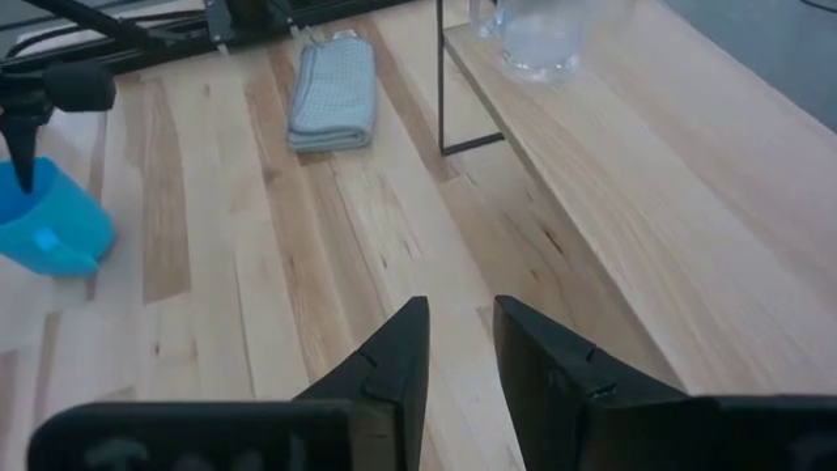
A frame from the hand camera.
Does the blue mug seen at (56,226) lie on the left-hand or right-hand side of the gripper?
Left
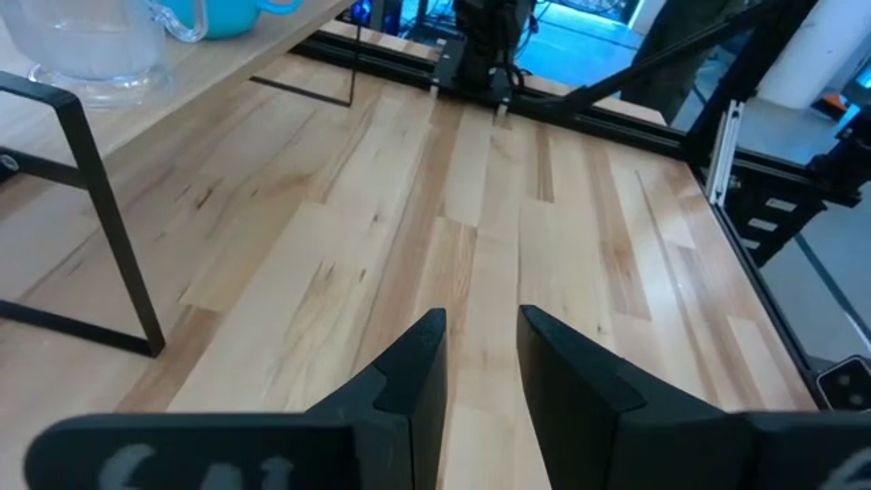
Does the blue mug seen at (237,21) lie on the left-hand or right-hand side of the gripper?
Left
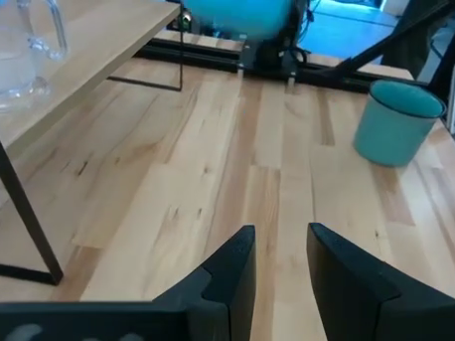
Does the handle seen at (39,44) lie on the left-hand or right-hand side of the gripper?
Left
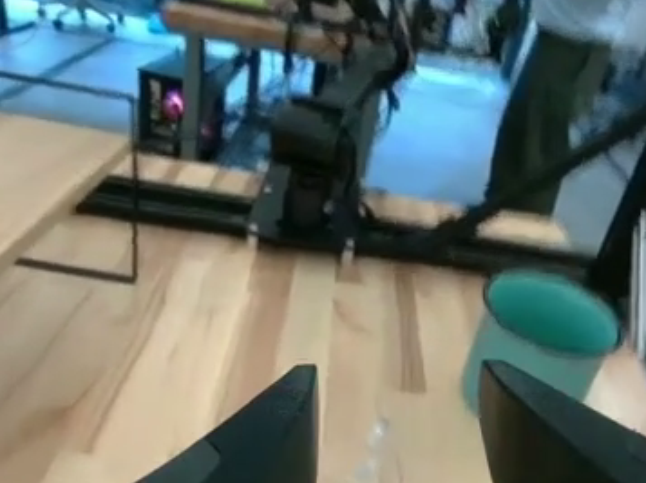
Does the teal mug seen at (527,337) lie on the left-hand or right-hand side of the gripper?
Right
